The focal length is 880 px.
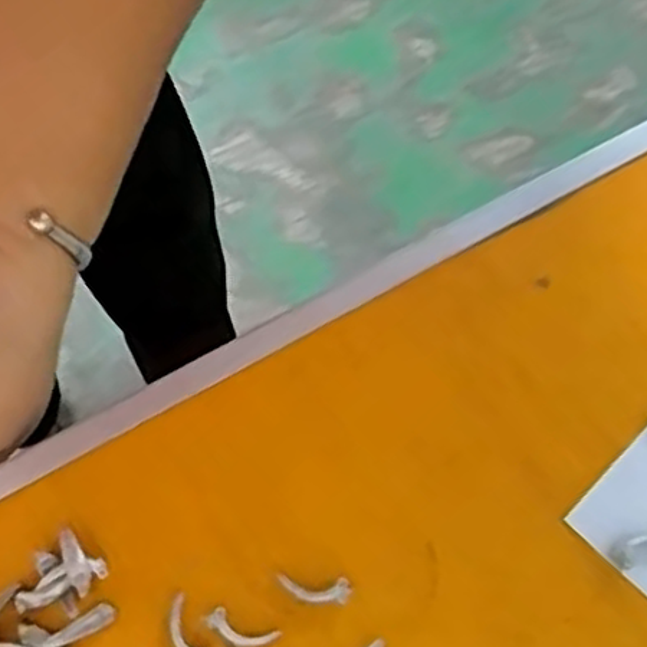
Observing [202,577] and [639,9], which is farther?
[639,9]

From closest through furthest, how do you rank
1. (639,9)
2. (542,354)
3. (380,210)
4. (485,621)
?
1. (485,621)
2. (542,354)
3. (380,210)
4. (639,9)

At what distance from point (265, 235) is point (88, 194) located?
2.684 feet

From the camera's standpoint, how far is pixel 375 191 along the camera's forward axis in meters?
1.113

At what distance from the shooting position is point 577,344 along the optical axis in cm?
26.2

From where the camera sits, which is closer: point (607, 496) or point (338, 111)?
point (607, 496)

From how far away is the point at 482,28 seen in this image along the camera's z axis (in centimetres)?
123.9

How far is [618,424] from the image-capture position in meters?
0.253

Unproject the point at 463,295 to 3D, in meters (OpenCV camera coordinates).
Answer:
(0.042, -0.008, 0.269)

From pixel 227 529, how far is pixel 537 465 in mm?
90

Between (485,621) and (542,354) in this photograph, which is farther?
(542,354)

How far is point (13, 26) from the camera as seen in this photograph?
0.247 m

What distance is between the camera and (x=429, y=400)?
0.856ft

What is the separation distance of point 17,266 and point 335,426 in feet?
0.338

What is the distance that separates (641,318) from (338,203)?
2.778 feet

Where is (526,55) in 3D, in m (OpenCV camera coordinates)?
(0.268, -0.353, 1.211)

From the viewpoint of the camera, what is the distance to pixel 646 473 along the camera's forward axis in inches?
9.81

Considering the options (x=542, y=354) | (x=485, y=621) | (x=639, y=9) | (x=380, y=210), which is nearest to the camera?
(x=485, y=621)

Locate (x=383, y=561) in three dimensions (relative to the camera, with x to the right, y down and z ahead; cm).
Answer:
(1.7, 6.7, 24.3)

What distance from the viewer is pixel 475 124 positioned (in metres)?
1.164

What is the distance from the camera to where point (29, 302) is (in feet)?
0.832

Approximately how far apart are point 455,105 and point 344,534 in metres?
1.005

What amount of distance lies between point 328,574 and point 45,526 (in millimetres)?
81
